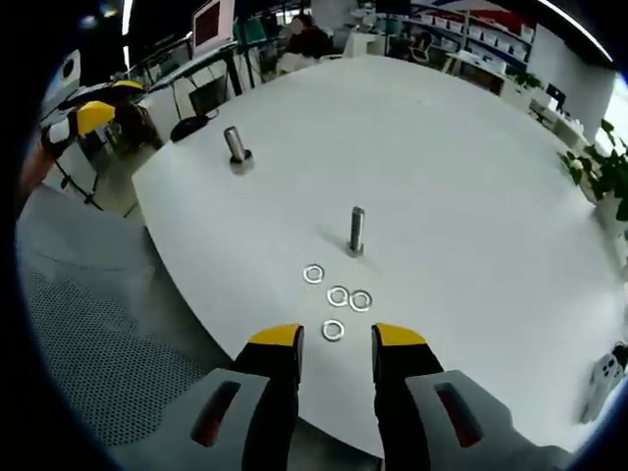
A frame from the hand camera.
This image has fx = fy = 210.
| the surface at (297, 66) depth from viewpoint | 1.74 m |
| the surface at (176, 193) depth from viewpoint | 0.27 m |
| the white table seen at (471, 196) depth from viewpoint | 0.23 m |
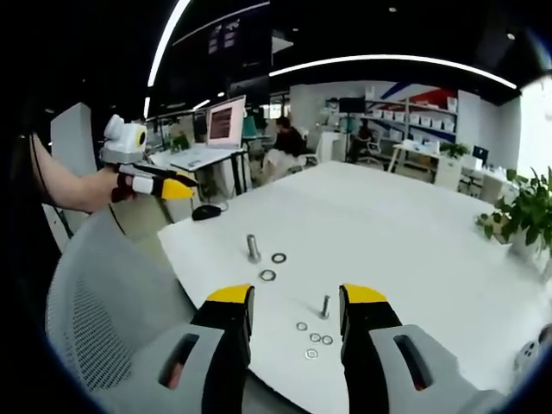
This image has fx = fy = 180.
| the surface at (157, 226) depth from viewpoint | 1.95 m |
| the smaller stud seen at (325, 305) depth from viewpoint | 0.26 m |
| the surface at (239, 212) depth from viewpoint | 0.64 m |
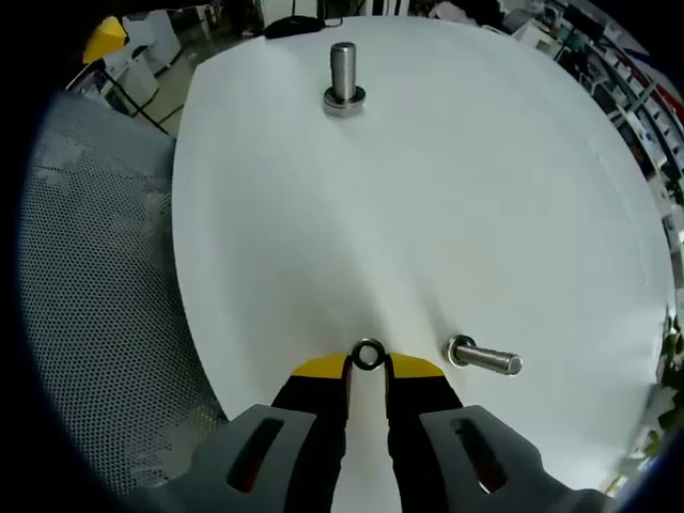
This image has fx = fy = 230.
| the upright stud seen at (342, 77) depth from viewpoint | 0.13 m |
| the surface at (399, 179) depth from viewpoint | 0.16 m |
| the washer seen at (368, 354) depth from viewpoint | 0.12 m |
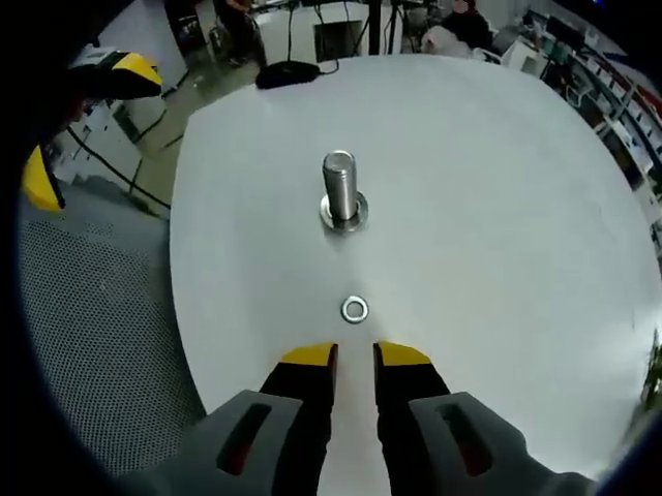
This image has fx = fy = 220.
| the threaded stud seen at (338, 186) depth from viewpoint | 0.13 m |
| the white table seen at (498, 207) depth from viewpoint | 0.18 m |
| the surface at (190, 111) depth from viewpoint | 1.69 m |
